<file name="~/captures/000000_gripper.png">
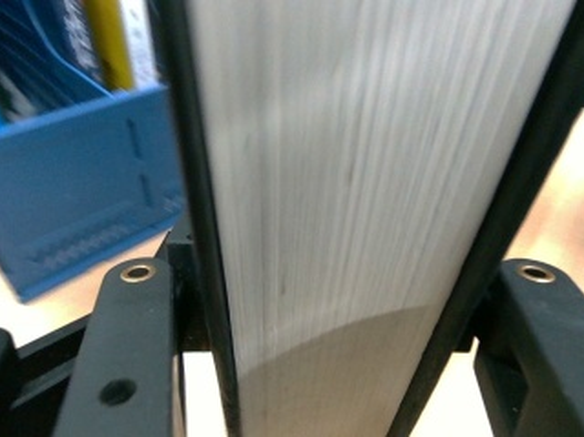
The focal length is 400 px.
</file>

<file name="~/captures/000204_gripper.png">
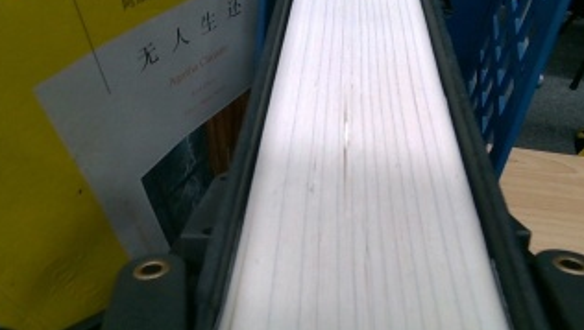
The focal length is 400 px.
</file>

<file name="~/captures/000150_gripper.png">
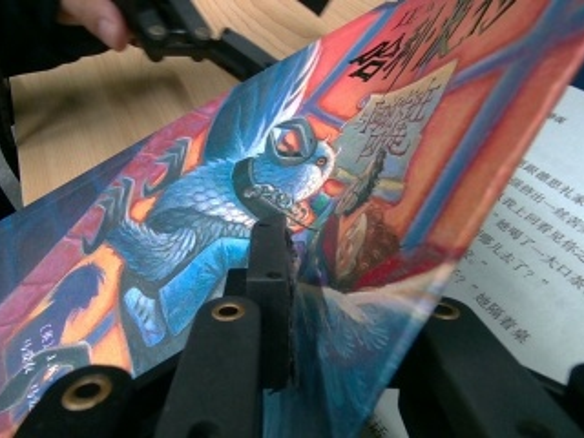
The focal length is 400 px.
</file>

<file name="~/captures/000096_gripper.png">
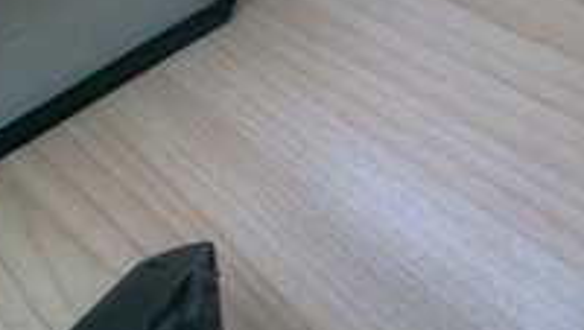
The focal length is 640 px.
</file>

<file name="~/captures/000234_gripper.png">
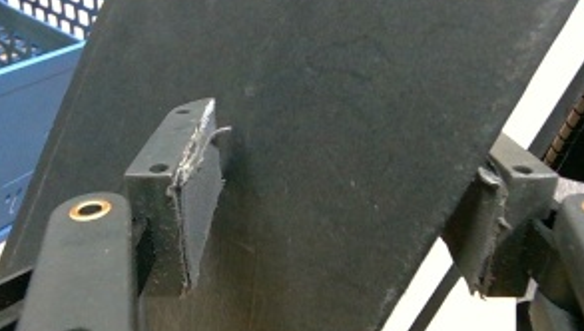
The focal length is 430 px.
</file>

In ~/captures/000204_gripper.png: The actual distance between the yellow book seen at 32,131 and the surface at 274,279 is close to 2.6 inches.
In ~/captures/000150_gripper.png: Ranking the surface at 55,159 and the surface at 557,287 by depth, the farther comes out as the surface at 55,159.
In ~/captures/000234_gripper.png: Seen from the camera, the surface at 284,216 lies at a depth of 3.8 inches.
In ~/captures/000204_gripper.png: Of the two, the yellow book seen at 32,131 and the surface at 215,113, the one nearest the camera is the yellow book seen at 32,131.
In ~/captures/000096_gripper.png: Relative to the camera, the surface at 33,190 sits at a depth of 5.1 inches.
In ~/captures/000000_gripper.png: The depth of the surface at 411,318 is 2.8 inches.
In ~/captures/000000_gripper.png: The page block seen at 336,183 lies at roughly 2.1 inches from the camera.
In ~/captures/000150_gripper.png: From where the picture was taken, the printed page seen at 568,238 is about 6.9 inches away.
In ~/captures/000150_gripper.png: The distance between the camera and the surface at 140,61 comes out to 14.0 inches.
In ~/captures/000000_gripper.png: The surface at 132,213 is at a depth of 9.4 inches.
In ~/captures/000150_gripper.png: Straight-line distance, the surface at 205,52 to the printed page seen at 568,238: 7.6 inches.
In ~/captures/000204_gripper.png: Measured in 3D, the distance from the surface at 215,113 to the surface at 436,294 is 4.4 inches.
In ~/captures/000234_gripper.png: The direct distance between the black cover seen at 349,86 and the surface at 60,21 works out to 15.2 inches.
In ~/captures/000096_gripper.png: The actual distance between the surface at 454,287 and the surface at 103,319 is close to 2.4 inches.
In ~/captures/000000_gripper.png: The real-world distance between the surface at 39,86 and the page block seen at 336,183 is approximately 13.8 inches.
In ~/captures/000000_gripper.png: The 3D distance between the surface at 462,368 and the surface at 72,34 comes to 11.3 inches.
